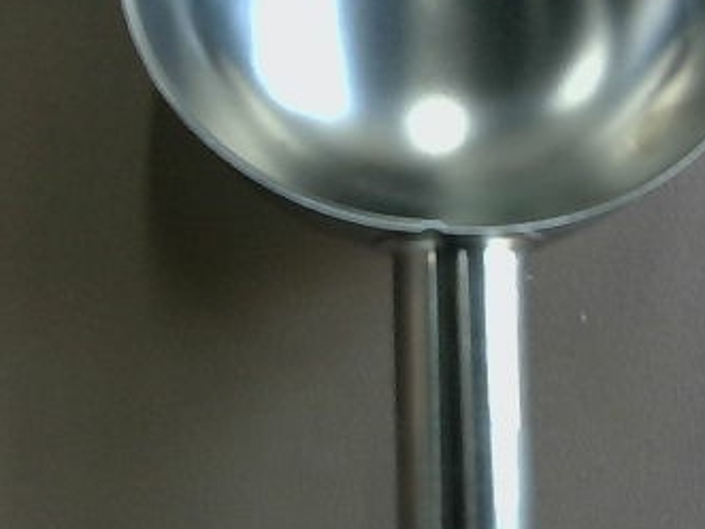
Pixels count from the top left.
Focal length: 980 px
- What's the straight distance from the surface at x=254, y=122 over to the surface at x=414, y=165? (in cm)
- around 2.5 cm
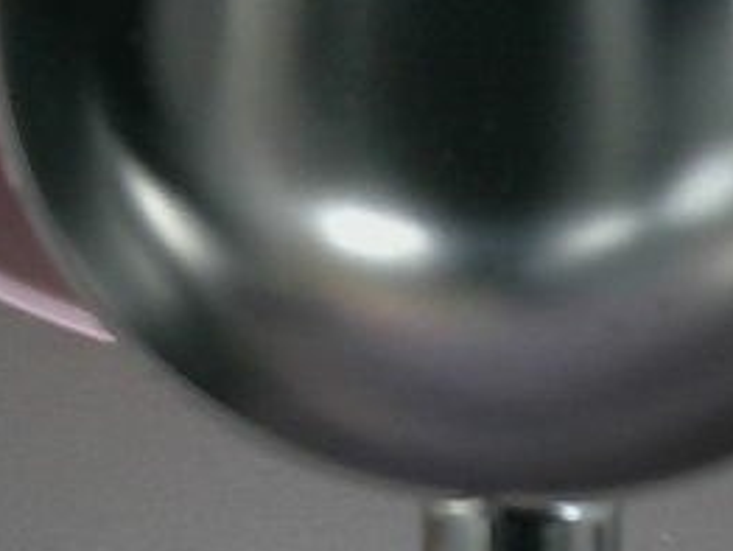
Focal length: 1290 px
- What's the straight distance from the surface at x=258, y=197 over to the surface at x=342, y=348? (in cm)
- around 1.8 cm
